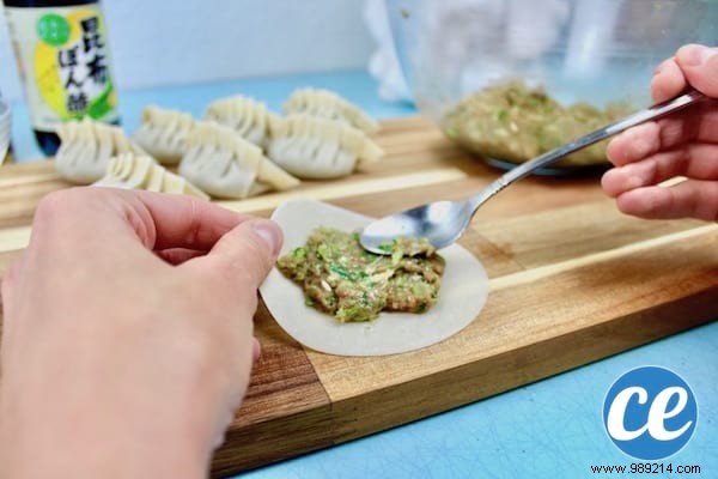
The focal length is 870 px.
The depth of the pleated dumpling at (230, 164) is 45.1 cm.
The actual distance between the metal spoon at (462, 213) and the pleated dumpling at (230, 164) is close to 13.0 cm.
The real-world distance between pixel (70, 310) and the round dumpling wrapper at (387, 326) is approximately 13.7 cm.
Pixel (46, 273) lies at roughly 25.3 cm from the camera.
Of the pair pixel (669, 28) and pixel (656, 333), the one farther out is pixel (669, 28).
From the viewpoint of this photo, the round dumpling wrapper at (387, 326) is 34.3 cm away.
